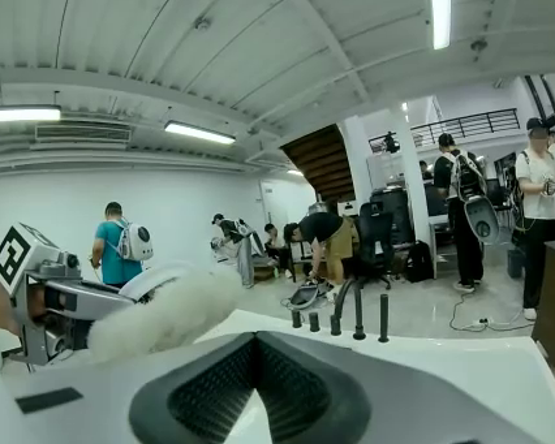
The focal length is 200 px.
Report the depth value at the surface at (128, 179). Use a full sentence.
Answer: Relative to the camera, the surface at (128, 179) sits at a depth of 278.5 centimeters.
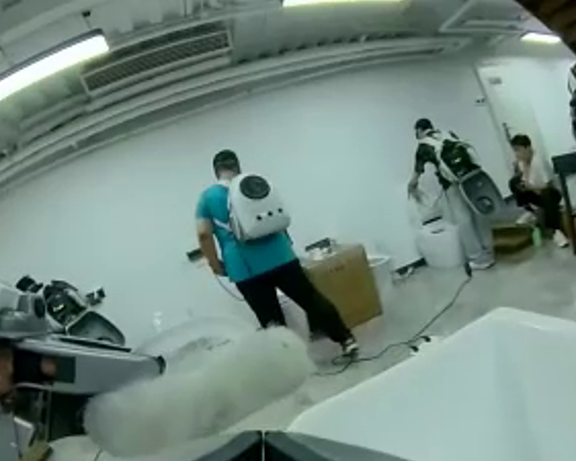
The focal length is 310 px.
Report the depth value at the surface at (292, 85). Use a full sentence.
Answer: Relative to the camera, the surface at (292, 85) sits at a depth of 338.4 centimeters.
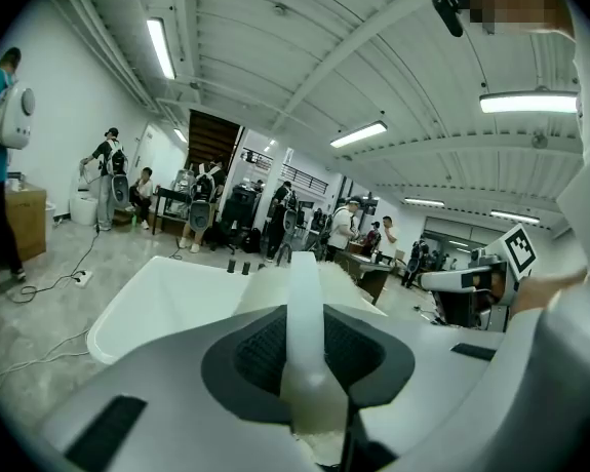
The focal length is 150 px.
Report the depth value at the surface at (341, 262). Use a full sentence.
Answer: Relative to the camera, the surface at (341, 262) sits at a depth of 194.7 centimeters.
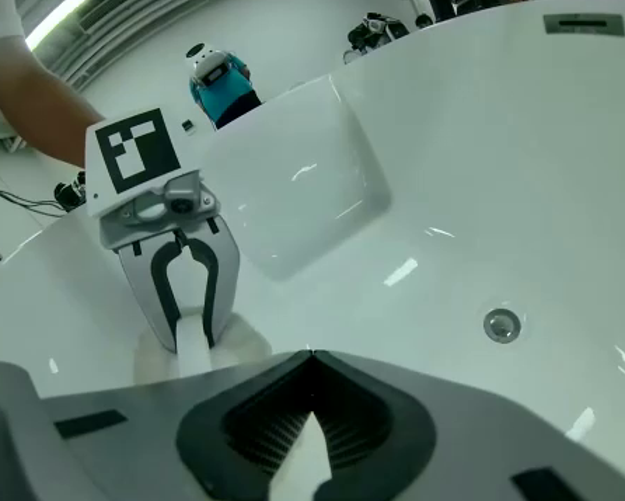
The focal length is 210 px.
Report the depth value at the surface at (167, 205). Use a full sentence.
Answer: Relative to the camera, the surface at (167, 205) sits at a depth of 14.8 centimeters.
